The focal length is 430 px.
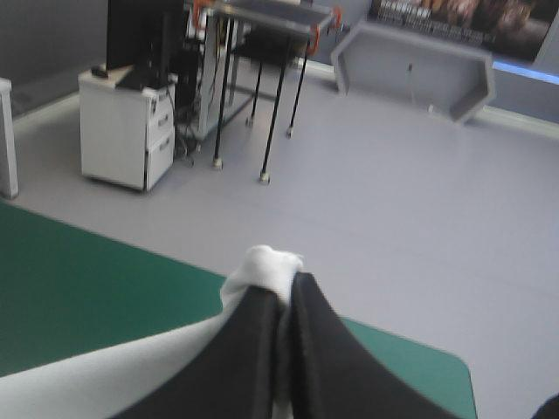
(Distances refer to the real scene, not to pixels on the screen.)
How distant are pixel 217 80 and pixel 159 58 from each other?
82.6 centimetres

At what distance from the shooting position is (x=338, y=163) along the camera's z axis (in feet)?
11.481

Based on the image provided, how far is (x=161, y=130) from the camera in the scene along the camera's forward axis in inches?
99.57

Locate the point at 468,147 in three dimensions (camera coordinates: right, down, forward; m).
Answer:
(1.924, -0.417, 4.405)

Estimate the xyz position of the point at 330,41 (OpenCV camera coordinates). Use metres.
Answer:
(0.637, -1.821, 5.340)

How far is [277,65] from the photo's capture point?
268.6 centimetres

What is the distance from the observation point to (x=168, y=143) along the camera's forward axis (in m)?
2.706

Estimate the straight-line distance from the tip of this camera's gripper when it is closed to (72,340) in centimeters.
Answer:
70.6

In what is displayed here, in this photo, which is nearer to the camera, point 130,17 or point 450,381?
point 450,381

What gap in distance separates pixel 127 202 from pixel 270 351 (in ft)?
8.471

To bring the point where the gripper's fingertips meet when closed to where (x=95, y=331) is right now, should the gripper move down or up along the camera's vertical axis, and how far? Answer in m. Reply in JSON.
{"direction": "down", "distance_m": 0.207}

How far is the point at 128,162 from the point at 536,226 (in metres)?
2.944

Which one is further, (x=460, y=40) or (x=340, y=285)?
(x=460, y=40)

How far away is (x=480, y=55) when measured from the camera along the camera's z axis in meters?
4.675

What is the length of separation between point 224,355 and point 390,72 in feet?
17.495

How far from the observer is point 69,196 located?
2447mm

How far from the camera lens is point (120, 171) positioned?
2514mm

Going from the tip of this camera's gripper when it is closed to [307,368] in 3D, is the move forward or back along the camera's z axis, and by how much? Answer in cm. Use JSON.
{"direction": "back", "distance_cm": 4.8}

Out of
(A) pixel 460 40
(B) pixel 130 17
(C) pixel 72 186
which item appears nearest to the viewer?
(B) pixel 130 17

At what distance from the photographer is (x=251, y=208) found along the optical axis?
106.83 inches

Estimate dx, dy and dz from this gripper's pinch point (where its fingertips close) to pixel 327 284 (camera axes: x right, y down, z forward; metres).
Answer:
(0.256, 0.467, 2.139)

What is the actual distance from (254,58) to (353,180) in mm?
1198

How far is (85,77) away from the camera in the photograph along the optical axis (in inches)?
89.81

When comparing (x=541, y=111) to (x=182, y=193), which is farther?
(x=541, y=111)

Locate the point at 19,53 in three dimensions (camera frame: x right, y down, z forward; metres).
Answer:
(-1.757, -0.919, 2.952)

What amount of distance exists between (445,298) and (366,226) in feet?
2.159

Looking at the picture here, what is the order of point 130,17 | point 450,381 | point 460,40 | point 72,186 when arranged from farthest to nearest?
point 460,40, point 72,186, point 130,17, point 450,381
